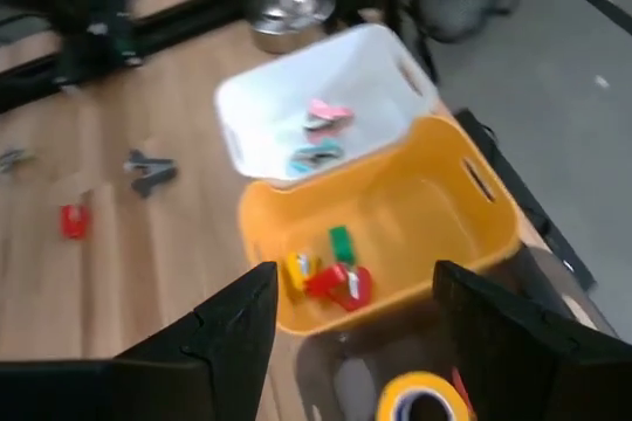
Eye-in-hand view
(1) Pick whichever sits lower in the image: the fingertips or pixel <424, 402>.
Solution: Pixel <424, 402>
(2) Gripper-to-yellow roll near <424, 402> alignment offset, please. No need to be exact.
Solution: Right: 2 inches, down: 7 inches
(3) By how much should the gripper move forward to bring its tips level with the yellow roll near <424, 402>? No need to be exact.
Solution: Around 4 inches
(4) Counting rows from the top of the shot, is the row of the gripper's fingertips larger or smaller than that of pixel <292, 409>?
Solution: Smaller
